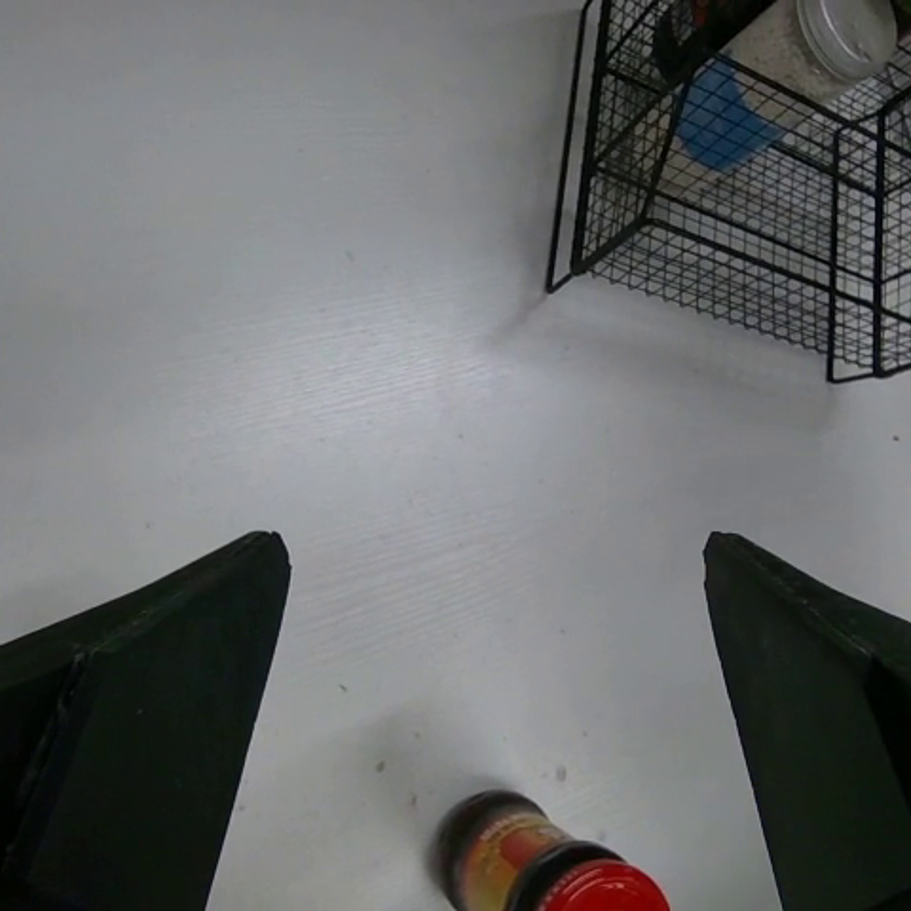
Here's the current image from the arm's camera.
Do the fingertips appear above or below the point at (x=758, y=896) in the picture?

above

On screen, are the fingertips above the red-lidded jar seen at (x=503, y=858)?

yes

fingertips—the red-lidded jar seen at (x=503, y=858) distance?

approx. 249 mm

